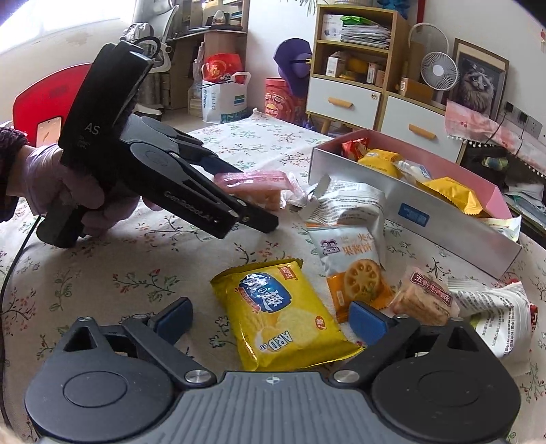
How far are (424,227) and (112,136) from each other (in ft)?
0.893

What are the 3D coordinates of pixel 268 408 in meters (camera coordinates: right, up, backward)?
(-0.001, -0.035, -0.045)

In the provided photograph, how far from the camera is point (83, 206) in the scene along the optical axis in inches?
6.33

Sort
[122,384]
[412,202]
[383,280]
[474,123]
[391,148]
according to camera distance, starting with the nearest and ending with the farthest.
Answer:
1. [122,384]
2. [383,280]
3. [412,202]
4. [391,148]
5. [474,123]

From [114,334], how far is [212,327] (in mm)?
77

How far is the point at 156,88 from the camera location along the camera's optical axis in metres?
1.838

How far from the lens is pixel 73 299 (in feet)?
0.461

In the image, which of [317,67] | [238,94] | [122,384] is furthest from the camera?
[238,94]

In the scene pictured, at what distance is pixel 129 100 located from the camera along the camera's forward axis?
121mm

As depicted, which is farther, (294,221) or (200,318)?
(294,221)

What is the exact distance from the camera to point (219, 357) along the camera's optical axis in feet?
0.427

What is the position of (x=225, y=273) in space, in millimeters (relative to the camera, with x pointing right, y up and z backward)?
(-31, -20, -159)

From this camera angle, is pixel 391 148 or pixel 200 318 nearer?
pixel 200 318

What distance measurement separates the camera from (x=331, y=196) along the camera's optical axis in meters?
0.211

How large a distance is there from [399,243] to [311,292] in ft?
0.400

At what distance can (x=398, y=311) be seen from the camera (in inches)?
5.90

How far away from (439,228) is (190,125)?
1.737 metres

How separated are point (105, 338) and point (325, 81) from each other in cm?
125.9

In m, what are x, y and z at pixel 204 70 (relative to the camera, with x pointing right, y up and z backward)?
(-0.489, 1.196, -1.432)

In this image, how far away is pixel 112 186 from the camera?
6.34 inches

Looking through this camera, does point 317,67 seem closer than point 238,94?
Yes

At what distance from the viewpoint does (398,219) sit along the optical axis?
0.237 m

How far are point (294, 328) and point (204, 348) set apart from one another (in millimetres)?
55
